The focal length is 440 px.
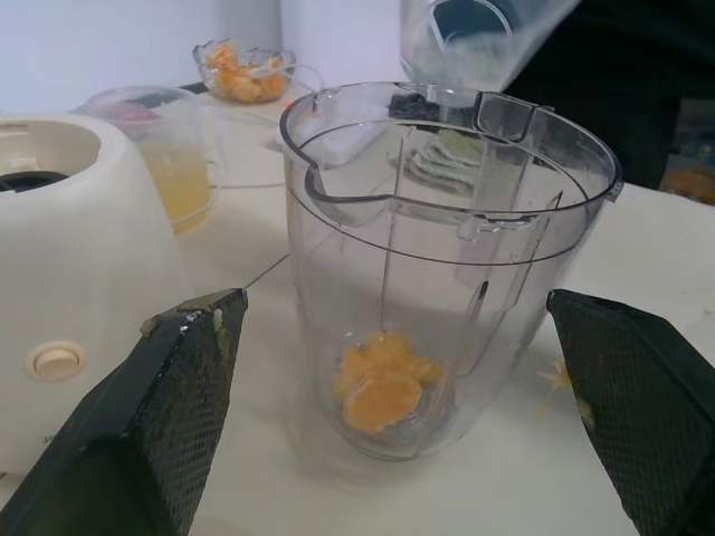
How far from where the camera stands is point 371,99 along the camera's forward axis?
20.4 cm

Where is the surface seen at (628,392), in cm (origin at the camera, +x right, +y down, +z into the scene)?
(4.5, 2.0, 7.2)

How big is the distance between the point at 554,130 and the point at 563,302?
0.12 m

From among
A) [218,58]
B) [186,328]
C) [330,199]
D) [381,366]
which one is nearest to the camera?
[186,328]

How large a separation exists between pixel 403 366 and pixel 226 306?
124 millimetres

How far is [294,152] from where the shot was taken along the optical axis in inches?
5.39

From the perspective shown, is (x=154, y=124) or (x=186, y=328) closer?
(x=186, y=328)

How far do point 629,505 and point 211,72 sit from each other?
0.72m

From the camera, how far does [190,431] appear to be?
6.9 cm

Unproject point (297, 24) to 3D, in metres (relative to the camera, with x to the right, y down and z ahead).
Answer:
(-0.121, -0.533, 0.950)

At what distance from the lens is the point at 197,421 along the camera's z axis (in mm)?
72

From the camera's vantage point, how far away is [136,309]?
0.21 metres

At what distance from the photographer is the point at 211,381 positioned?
0.256 ft

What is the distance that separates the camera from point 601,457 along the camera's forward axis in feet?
0.26

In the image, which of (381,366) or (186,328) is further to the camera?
(381,366)

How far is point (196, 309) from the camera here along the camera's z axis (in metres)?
0.08

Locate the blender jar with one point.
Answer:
(447,257)

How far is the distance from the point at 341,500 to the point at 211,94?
632 mm
